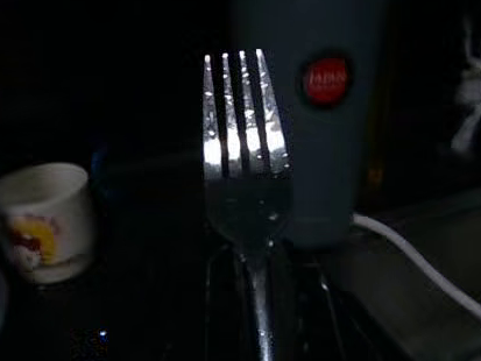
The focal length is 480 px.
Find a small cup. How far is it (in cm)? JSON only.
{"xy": [43, 221], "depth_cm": 39.7}
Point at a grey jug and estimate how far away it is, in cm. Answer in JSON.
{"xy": [312, 94], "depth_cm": 37.9}
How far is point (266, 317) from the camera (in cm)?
8.3
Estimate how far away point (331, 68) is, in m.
0.37
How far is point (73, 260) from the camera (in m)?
0.42
